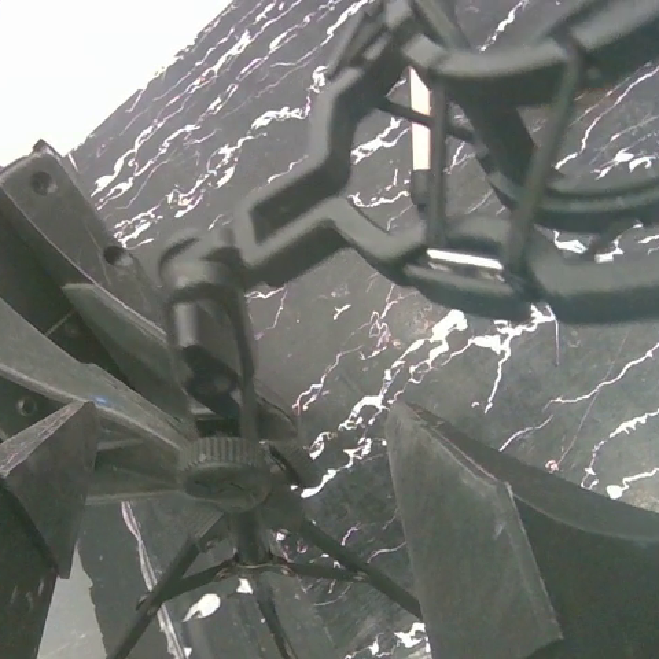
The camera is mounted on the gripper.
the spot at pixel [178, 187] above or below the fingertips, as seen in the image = Above.
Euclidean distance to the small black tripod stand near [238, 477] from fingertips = 0.6 inches.
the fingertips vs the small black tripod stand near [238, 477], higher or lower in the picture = Higher.
